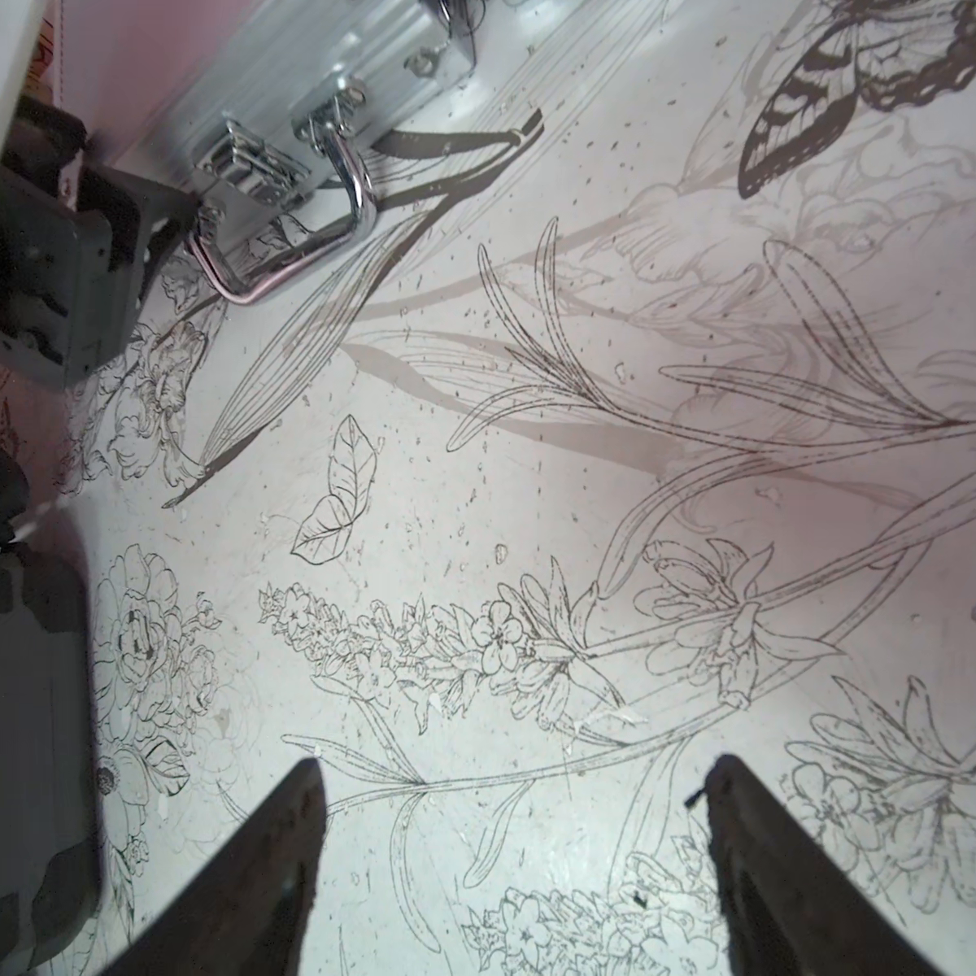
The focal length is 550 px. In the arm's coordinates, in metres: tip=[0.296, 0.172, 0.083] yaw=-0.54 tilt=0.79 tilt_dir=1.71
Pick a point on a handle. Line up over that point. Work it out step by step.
Handle: pixel (351, 228)
Where the gripper would land: (658, 698)
Gap right in the image ~ -0.128 m
Gap up in the image ~ 0.168 m
Image right, in the arm's axes = (cos(yaw), sin(yaw)) = (cos(-0.54), sin(-0.54)) = (0.858, -0.514)
Image up, in the arm's axes = (-sin(yaw), cos(yaw)) = (0.514, 0.858)
Move = gap right * image right + gap up * image up = -0.128 * (0.858, -0.514) + 0.168 * (0.514, 0.858) = (-0.023, 0.210) m
Goal = tip + move = (0.296, 0.172) + (-0.023, 0.210) = (0.273, 0.382) m
Length of the move = sqrt((-0.023)**2 + 0.210**2) = 0.211 m
Lined up before moving (within 0.02 m)? 0.211 >= 0.02, so no
